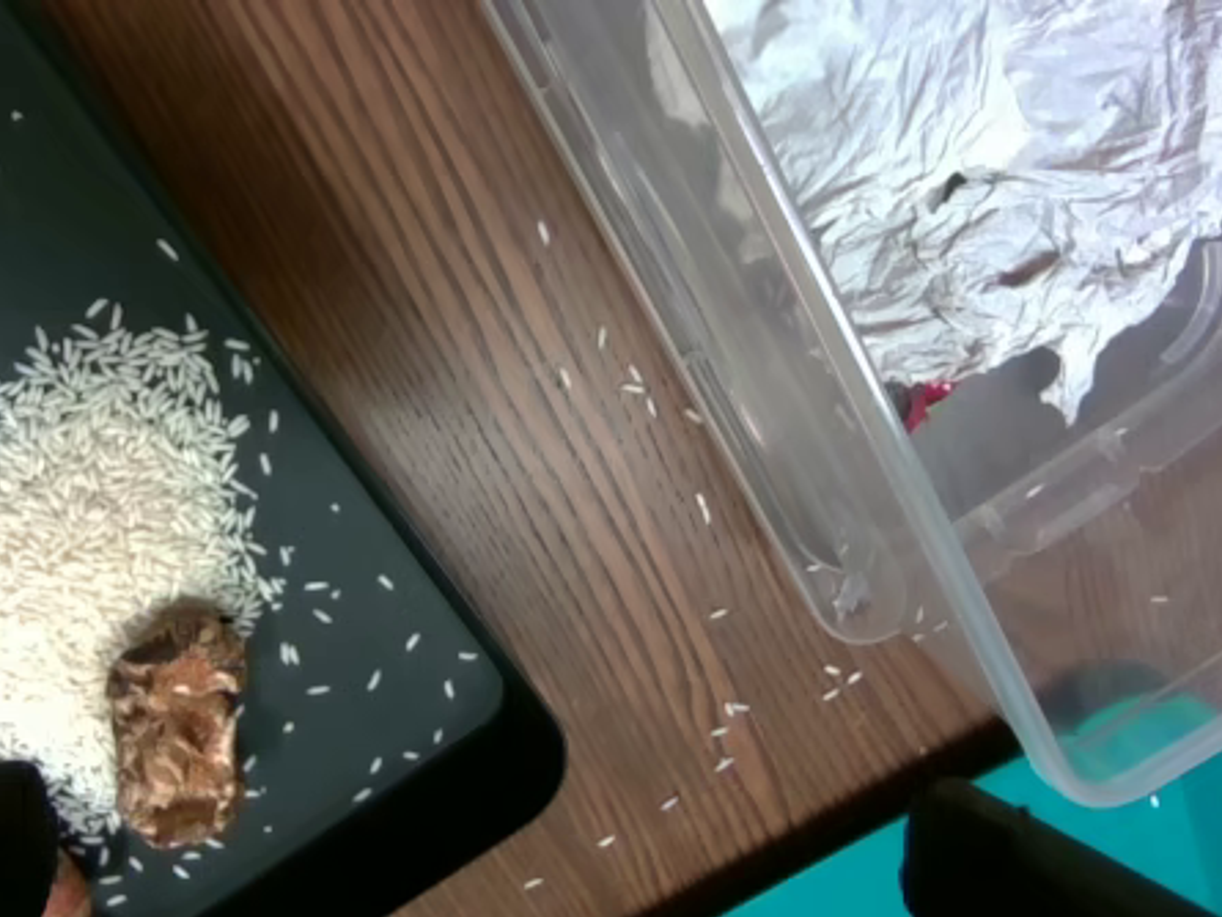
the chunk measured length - 2.8 inches
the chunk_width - 1.3 inches
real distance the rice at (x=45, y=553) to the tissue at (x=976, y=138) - 10.5 inches
